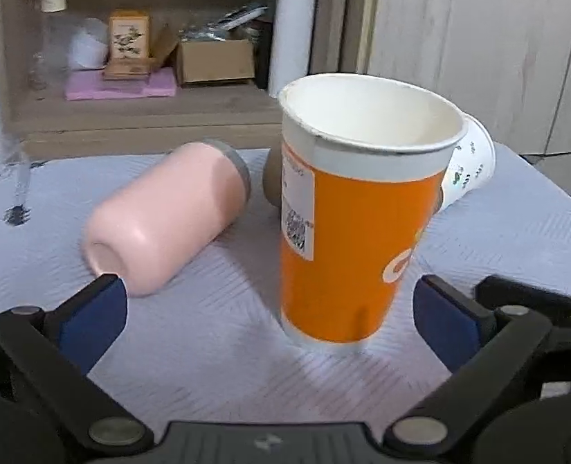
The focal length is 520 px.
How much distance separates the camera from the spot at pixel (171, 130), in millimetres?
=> around 697 millimetres
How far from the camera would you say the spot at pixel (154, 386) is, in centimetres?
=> around 24.9 centimetres
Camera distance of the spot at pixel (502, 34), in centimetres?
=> around 68.7 centimetres
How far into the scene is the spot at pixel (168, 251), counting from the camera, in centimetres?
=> around 28.8 centimetres
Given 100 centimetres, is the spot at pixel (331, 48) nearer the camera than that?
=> yes
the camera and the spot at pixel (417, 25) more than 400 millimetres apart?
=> yes
